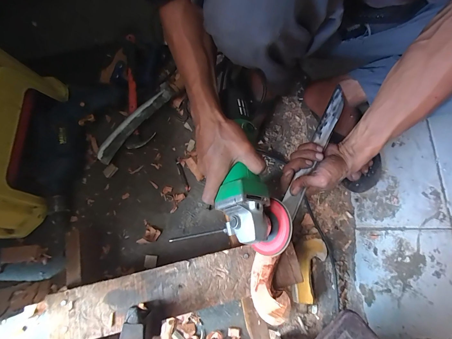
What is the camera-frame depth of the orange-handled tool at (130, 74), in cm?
57.5
